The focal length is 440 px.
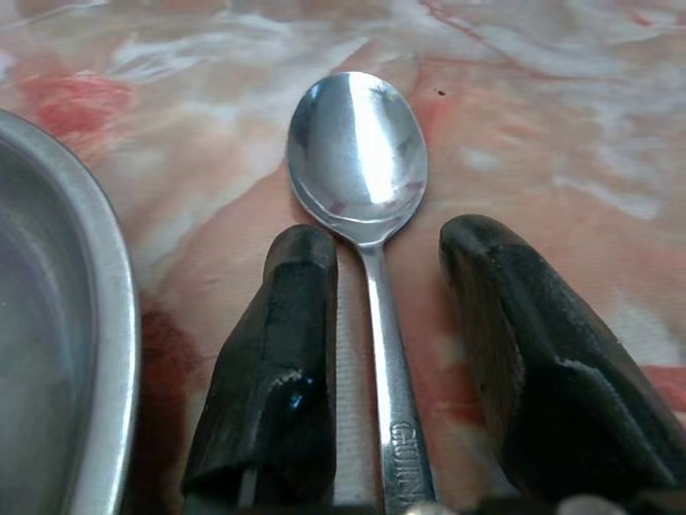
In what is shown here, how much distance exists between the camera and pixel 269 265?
0.10 metres

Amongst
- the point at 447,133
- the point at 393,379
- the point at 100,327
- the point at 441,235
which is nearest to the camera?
the point at 100,327

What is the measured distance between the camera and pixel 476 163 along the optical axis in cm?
13.9

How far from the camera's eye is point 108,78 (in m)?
0.17

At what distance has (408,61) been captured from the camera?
0.610 ft

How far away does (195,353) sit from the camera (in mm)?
95

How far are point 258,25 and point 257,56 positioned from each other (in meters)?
0.03

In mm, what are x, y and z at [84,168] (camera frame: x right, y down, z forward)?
(-51, -16, 85)

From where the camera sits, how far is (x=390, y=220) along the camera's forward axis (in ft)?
0.40

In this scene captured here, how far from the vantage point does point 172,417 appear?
0.09m

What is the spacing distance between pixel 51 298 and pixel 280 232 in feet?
0.18

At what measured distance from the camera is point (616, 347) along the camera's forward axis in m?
0.06

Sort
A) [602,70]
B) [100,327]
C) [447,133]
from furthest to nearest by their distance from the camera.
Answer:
[602,70] > [447,133] > [100,327]

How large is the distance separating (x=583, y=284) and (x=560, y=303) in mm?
51

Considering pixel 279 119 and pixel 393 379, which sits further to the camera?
pixel 279 119

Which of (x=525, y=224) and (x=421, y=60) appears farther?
(x=421, y=60)

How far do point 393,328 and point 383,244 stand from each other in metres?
0.03

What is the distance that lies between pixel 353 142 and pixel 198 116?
6.2 centimetres

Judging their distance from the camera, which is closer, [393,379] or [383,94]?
[393,379]

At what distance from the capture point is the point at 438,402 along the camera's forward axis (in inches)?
3.49

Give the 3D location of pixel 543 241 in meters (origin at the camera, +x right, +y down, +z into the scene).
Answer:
(0.055, -0.002, 0.117)

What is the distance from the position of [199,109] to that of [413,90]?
0.08 meters

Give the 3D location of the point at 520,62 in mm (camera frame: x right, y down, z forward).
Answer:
(77, -81, 187)
